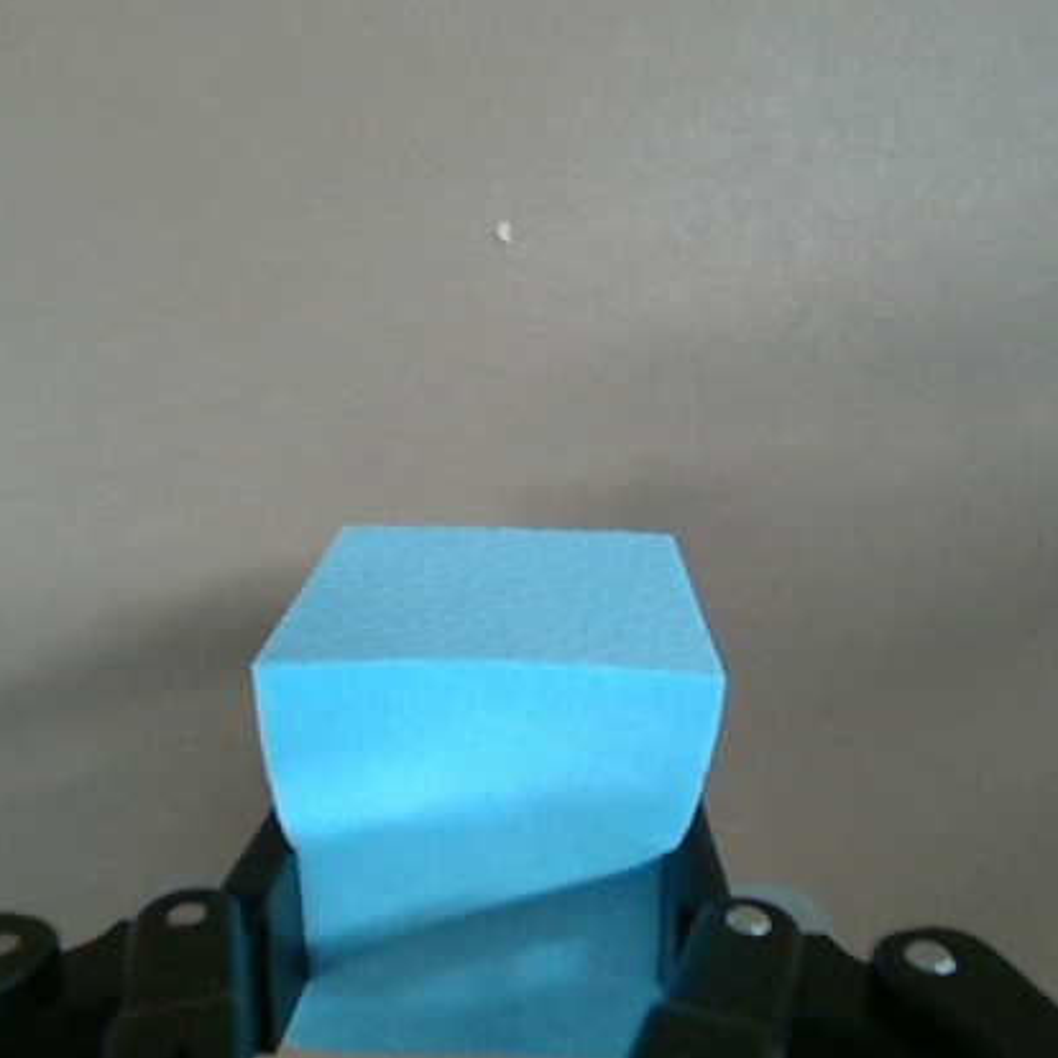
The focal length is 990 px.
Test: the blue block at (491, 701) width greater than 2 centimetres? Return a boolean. true
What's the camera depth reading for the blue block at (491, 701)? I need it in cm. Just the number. 12.4
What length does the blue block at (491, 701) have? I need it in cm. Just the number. 7.8
